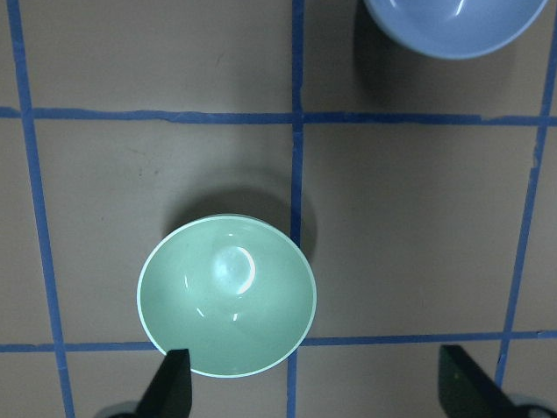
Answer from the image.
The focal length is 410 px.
By my estimate, the point at (394, 82) is 36 cm from the camera.
The distance of the green bowl at (226, 297) from the point at (262, 296) is about 3 cm.
Checking the green bowl at (226, 297) against the point at (73, 50), the one with less depth is the point at (73, 50).
The point at (377, 362) is at a depth of 44 cm.
Measured from the camera, the point at (290, 317) is 36 cm away.
From where the picture was taken, the point at (253, 215) is about 37 cm away.
